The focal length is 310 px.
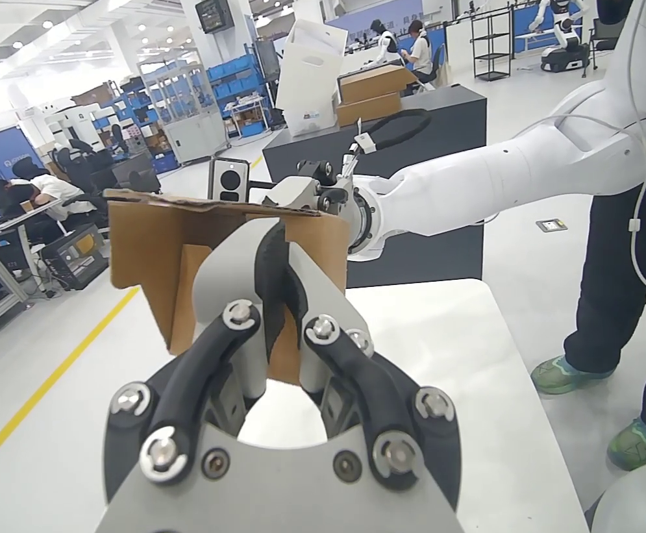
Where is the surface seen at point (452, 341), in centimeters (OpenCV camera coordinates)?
(21.2, 12.2, 54.4)

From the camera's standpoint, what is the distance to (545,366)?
115.9 cm

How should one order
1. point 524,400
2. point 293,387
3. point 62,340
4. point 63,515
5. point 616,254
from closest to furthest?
point 524,400
point 293,387
point 616,254
point 63,515
point 62,340

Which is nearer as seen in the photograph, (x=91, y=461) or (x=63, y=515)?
(x=63, y=515)

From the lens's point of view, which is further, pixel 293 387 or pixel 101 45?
pixel 101 45

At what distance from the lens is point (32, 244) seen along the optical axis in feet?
8.033

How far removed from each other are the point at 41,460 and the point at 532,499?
179.6 cm

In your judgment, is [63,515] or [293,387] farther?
[63,515]

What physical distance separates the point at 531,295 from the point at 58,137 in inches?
194.83

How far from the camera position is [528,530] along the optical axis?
13.12 inches

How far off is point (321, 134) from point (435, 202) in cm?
80.9

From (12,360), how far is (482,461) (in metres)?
2.711

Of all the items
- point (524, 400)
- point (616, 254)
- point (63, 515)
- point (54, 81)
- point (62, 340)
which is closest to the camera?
point (524, 400)

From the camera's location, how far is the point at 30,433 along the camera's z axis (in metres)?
1.313

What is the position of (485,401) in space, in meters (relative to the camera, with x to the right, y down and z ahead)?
(0.221, 0.184, 0.455)

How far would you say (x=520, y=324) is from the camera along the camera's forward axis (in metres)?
1.388

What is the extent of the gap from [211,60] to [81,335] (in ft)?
16.972

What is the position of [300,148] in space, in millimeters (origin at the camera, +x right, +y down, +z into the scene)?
(-79, -422, 1088)

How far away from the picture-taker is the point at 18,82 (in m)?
5.320

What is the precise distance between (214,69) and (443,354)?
20.058 ft

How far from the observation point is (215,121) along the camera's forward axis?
18.139 ft

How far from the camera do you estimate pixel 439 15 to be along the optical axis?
6.582 metres

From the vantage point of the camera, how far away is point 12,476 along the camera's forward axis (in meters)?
1.142
